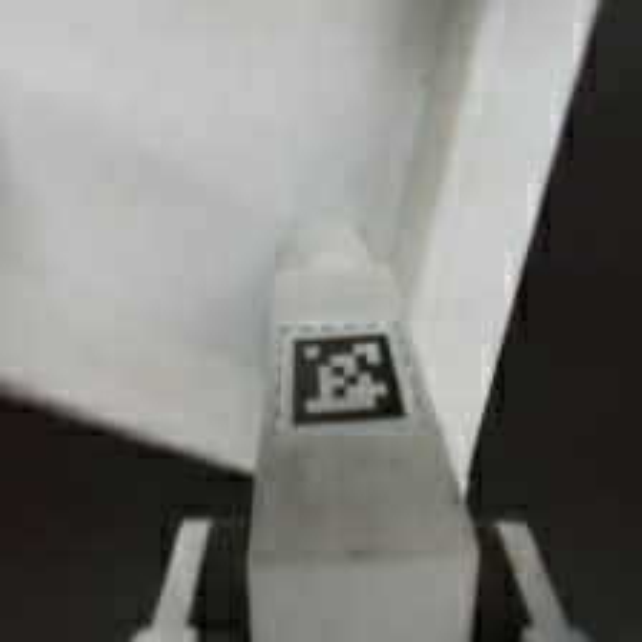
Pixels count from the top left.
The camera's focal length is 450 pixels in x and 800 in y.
If you measured from the camera, would the point at x=227, y=250 or the point at x=514, y=93 be closer?
a) the point at x=514, y=93
b) the point at x=227, y=250
a) the point at x=514, y=93
Which object, the point at x=81, y=353 or the point at x=391, y=236, has more distance to the camera?
a) the point at x=391, y=236
b) the point at x=81, y=353
a) the point at x=391, y=236
camera distance: the point at x=73, y=285 less than the point at x=603, y=425?
a) No
b) Yes
b) Yes
Depth to the point at x=150, y=411, please.
a) 0.036 metres
b) 0.122 metres
c) 0.066 metres
d) 0.020 metres
b) 0.122 metres
